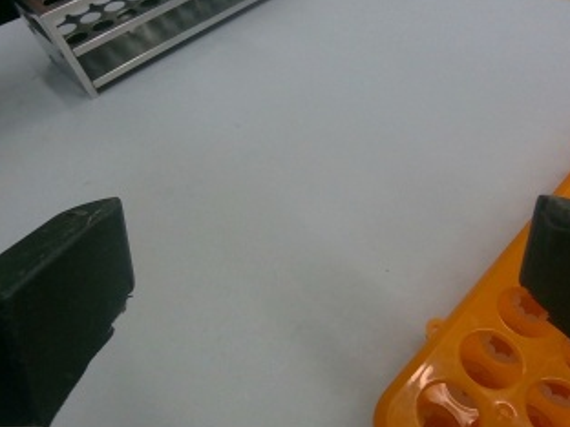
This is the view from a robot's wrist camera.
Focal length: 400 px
Q1. camera distance: the orange rack at (x=503, y=360) less than the metal rack at (x=119, y=22)?
Options: Yes | No
A1. Yes

Q2. Estimate the camera's range to pixel (x=53, y=55).
Options: 0.771 m | 0.358 m
A2. 0.358 m

Q3. what is distance of pixel (x=181, y=208) to the camera
Options: 0.252 m | 0.060 m | 0.097 m | 0.157 m
A3. 0.252 m

